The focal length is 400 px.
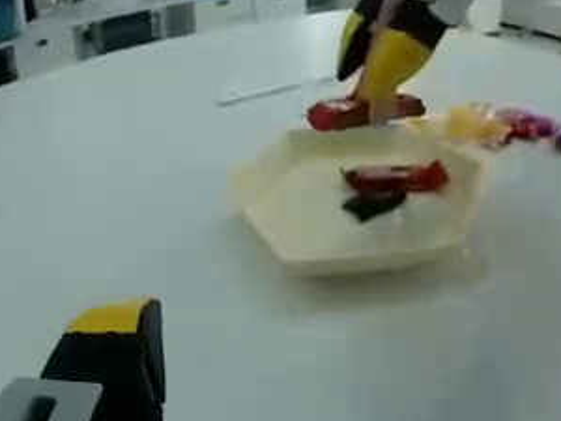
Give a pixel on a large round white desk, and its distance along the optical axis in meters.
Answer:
(58, 223), 0.362 meters

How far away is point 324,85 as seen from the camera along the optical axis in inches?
24.01

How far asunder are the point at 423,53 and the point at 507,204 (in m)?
0.186

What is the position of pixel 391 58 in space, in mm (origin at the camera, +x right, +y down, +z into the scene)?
(63, -88, 211)

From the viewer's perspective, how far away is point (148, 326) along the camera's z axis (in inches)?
4.27

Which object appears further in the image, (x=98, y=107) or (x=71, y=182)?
(x=98, y=107)

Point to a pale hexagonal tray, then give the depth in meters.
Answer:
[361,214], 0.316 meters

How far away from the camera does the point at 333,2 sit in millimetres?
3146

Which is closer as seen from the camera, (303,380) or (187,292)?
(303,380)

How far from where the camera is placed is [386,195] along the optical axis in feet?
1.088

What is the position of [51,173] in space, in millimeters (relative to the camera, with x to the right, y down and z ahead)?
(-301, -30, 450)

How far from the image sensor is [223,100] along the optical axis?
58.4cm

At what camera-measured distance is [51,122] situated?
1.945ft

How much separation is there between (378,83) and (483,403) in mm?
198

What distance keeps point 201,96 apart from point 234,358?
18.72 inches

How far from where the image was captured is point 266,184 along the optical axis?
14.47 inches

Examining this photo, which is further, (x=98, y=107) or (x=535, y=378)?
(x=98, y=107)

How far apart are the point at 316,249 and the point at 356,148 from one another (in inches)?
6.03

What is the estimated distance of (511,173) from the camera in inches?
13.94
